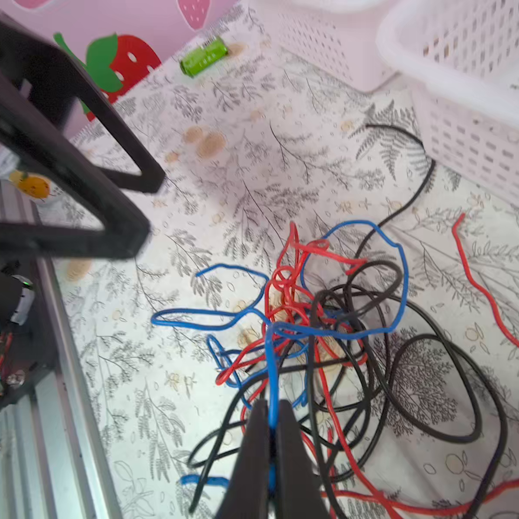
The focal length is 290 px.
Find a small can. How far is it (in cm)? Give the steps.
Position in the image: (213, 51)
Opposite edges: (182, 70), (223, 43)
Apparent span = √((223 − 182)² + (70 − 43)²) = 49 px
Physical span ≈ 7.2 cm
Distance = focal length × physical span ÷ apparent span = 290 × 7.2 ÷ 49 = 42.6 cm
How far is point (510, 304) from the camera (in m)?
0.191
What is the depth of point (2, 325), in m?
0.300
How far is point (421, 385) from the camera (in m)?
0.187
